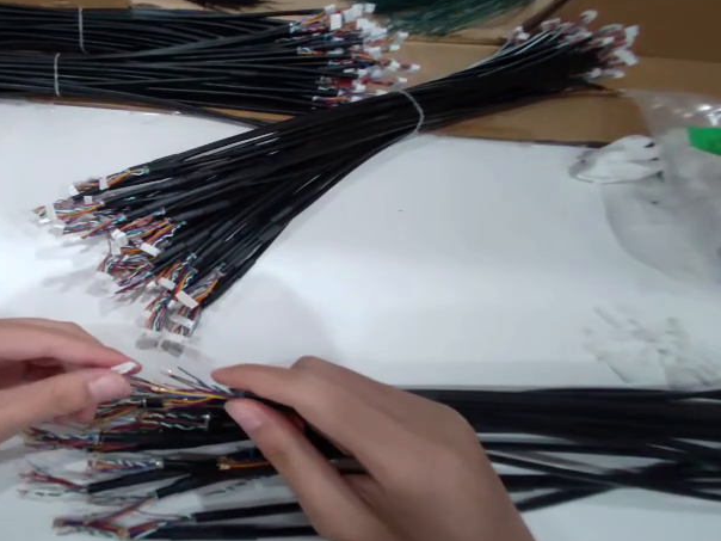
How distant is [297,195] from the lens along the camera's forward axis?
277mm

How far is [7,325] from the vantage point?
108 mm

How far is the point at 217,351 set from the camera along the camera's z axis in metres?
0.226

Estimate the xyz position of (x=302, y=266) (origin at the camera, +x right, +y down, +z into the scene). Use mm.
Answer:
(-34, -3, 281)

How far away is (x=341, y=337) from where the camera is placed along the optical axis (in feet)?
0.890

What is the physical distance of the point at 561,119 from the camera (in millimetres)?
474

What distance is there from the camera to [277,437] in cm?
15.3

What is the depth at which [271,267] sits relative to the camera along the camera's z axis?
0.879 ft

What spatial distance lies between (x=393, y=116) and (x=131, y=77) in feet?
0.675

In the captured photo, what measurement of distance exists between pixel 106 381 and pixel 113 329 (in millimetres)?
86

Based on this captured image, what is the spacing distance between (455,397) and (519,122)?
327 millimetres

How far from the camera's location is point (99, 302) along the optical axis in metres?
0.199

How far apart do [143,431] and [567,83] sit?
52.1 centimetres

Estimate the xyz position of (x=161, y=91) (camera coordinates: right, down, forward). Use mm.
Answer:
(-140, -196, 272)

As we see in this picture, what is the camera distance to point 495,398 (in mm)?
299

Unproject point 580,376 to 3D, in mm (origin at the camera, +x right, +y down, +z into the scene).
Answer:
(113, 82, 338)
